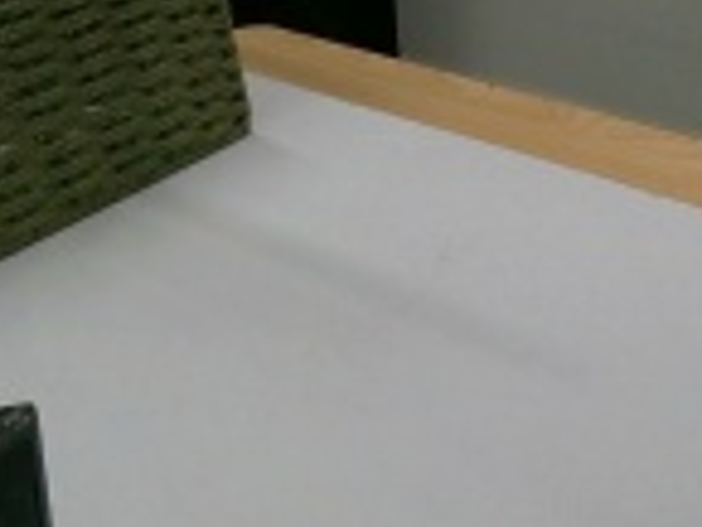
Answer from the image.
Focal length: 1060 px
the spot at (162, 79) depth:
55cm
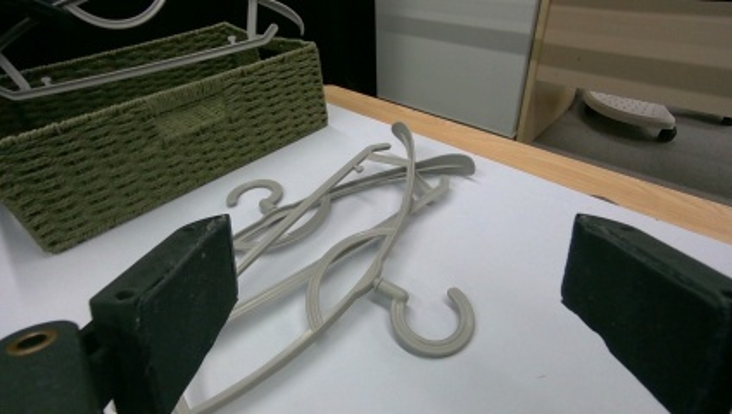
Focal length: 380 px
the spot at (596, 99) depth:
169cm
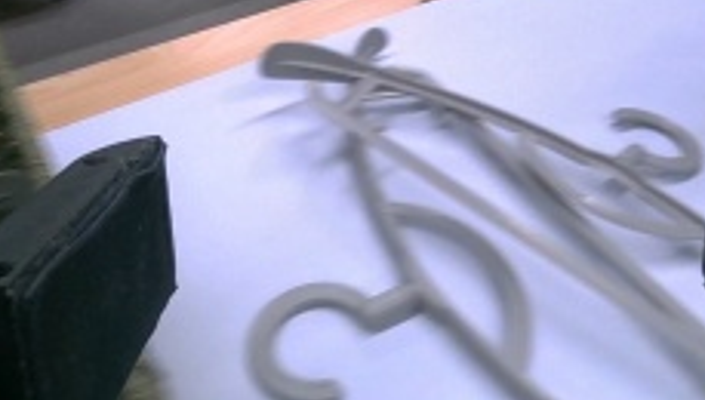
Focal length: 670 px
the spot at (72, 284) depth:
7cm
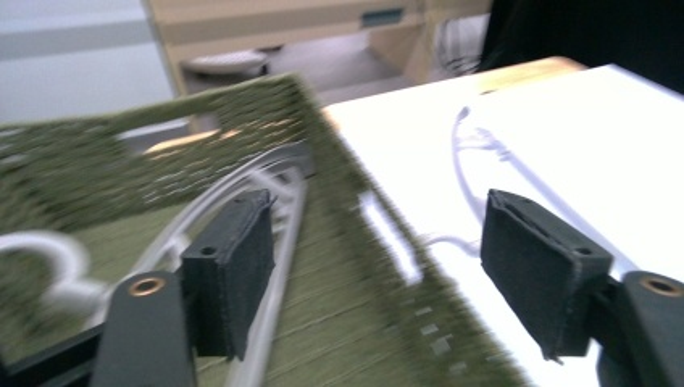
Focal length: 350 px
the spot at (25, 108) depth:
110cm
